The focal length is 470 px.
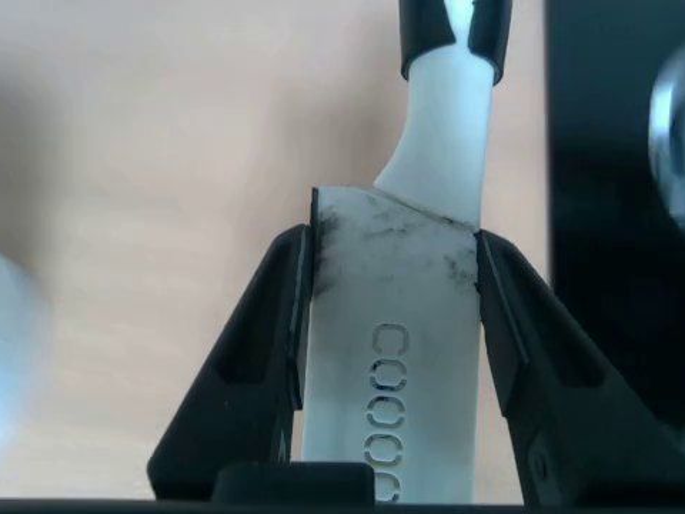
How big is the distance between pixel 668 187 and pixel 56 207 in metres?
0.453

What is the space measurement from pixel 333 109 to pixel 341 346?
1.005 feet

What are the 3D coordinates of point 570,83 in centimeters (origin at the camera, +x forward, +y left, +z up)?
(38.0, -18.8, 14.4)

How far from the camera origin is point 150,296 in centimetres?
32.2

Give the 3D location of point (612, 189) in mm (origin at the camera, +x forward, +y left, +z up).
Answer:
(336, -199, 50)

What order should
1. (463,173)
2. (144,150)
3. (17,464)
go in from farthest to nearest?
(144,150) → (17,464) → (463,173)

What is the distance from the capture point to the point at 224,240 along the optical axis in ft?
1.114

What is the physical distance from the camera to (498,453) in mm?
263

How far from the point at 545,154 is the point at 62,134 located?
393 millimetres

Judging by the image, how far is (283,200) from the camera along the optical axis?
354 mm

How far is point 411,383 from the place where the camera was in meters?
0.124

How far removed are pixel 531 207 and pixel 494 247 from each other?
237 millimetres

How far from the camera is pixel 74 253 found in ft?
1.116

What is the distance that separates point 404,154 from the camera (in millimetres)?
140

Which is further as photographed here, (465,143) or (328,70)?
(328,70)

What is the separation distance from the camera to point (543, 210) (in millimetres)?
337

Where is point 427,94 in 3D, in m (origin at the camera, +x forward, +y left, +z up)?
(0.142, -0.026, 0.049)

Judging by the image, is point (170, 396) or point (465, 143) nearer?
point (465, 143)

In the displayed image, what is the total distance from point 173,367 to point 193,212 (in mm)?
116

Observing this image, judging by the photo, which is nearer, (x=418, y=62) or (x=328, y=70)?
(x=418, y=62)

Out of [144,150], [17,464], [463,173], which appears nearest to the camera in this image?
[463,173]

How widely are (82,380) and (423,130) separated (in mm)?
270

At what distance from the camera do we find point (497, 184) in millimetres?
348
